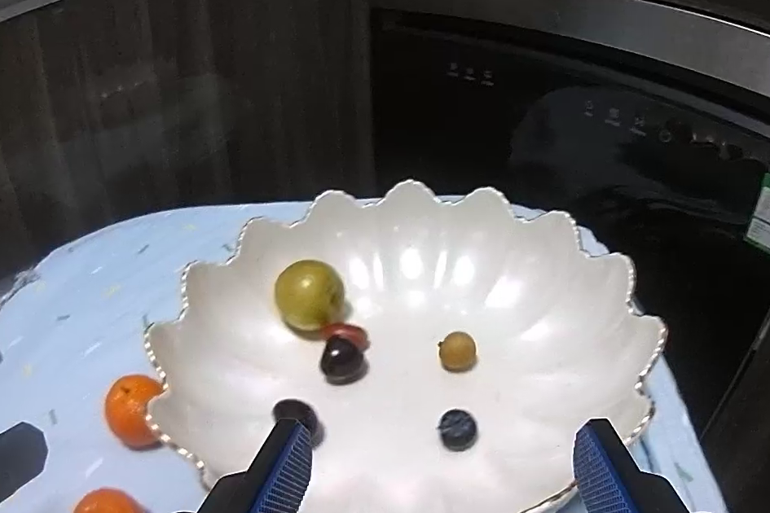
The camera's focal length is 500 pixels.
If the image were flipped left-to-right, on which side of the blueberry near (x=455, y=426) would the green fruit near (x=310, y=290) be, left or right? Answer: Right
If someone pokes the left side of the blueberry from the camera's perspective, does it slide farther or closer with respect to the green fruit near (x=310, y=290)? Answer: Farther
